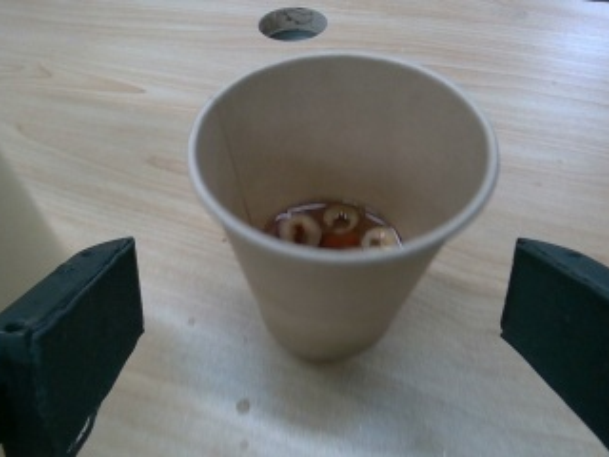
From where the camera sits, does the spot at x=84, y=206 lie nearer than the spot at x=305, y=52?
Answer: yes
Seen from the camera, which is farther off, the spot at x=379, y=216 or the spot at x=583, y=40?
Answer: the spot at x=583, y=40
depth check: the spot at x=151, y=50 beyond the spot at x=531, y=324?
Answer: yes
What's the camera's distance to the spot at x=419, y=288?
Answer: approximately 0.167 meters
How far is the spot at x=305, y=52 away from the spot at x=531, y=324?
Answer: approximately 0.239 meters
